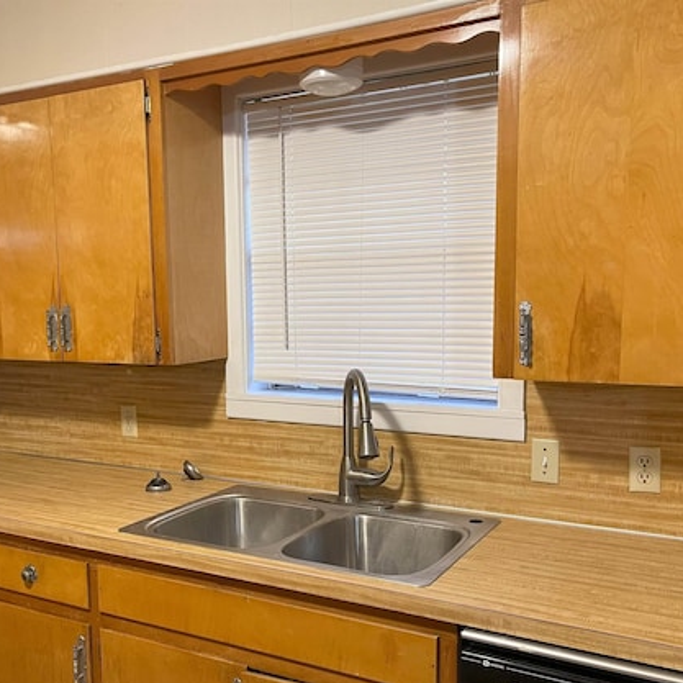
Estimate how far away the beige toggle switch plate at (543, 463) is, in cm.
199.7
